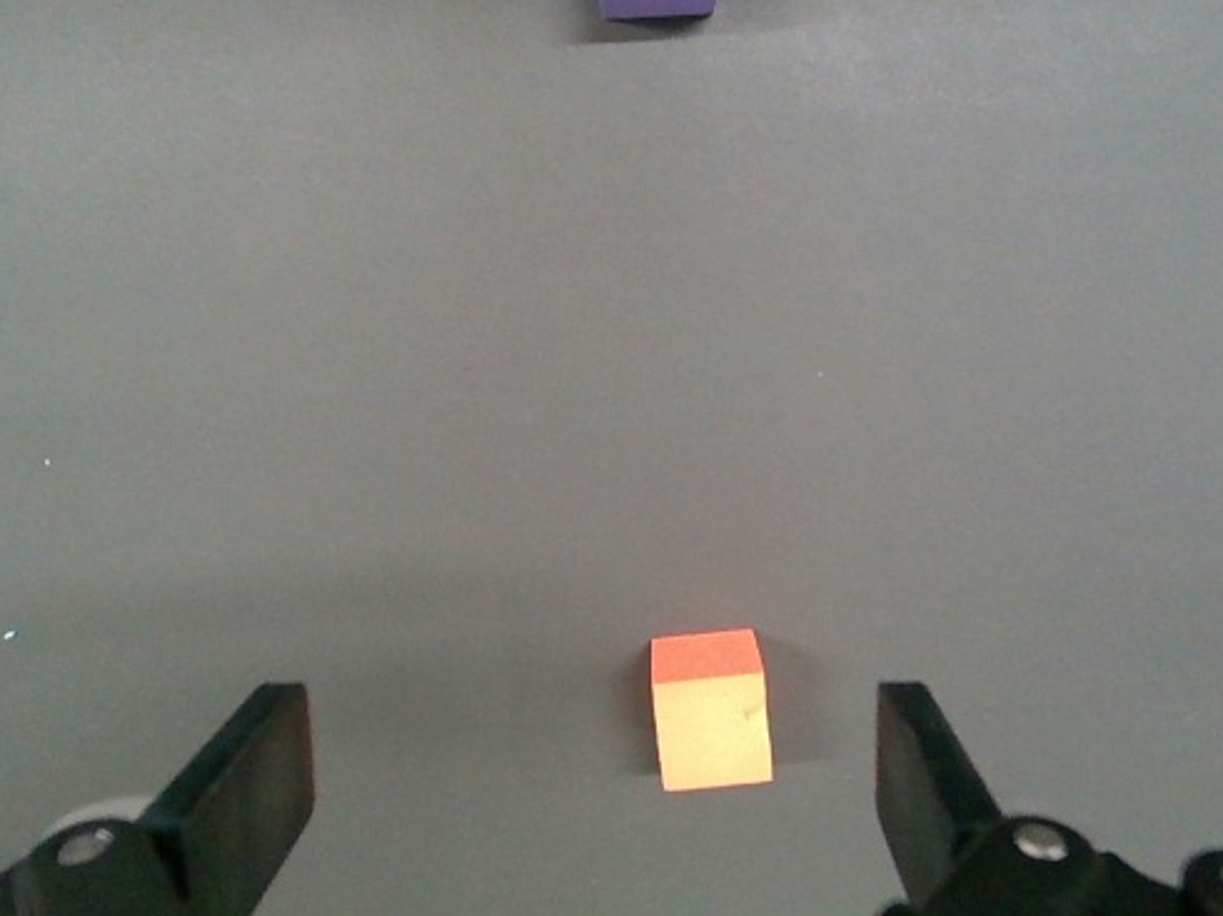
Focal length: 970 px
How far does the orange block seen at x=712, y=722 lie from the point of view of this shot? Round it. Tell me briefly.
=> 0.52 m.
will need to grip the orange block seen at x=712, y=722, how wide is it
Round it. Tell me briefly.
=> The orange block seen at x=712, y=722: about 0.06 m.
